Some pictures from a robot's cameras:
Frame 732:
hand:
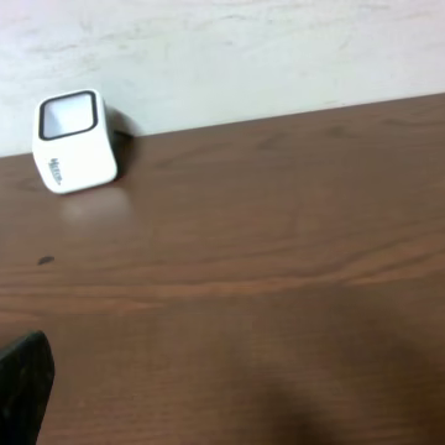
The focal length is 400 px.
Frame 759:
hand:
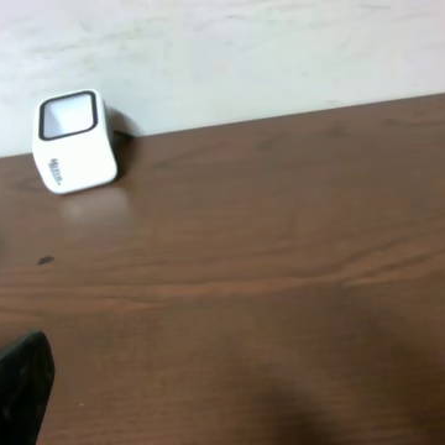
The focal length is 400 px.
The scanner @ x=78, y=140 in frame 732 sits 46 cm from the camera.
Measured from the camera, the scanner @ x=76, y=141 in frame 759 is 46 cm away.
